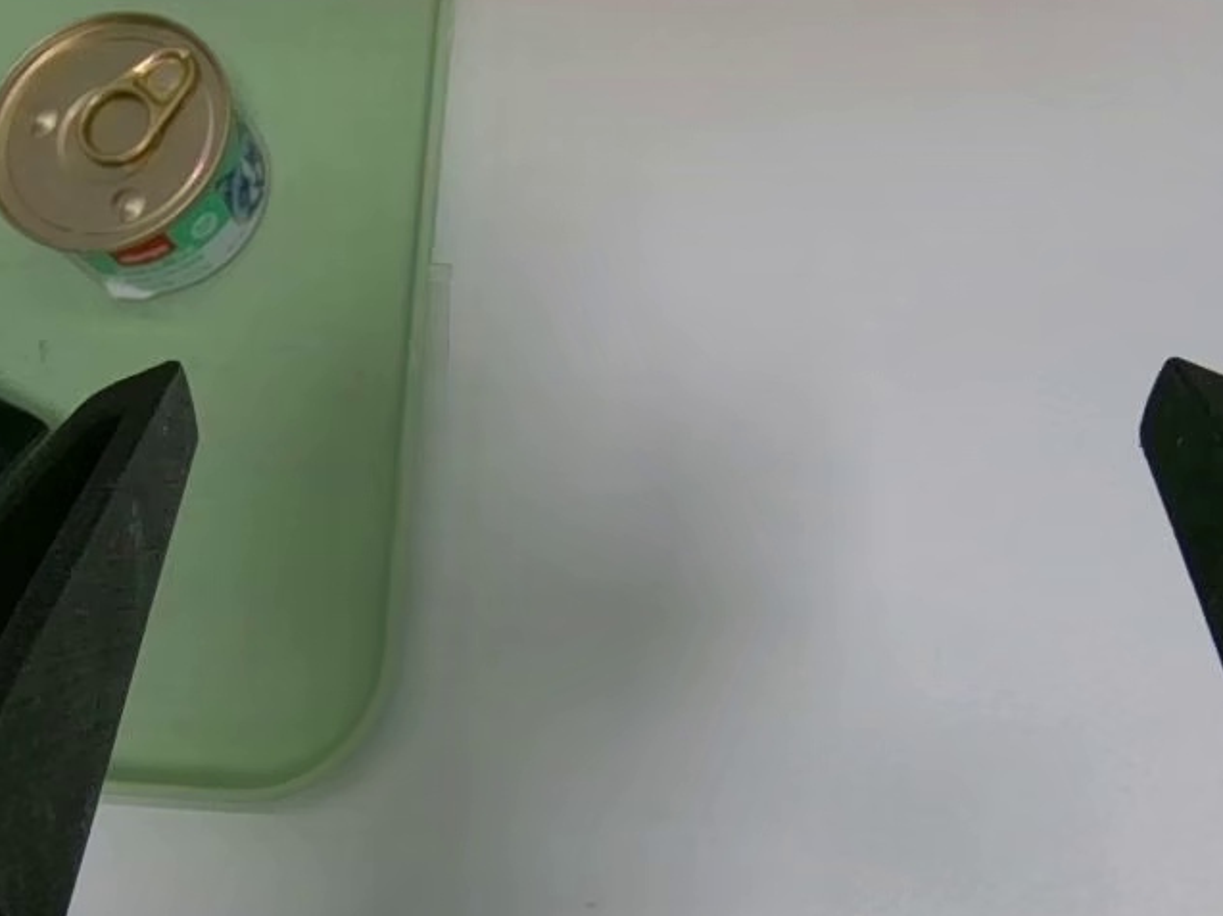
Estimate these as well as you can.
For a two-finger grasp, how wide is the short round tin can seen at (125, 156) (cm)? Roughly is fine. 6 cm
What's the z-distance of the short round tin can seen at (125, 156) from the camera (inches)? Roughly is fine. 12 in
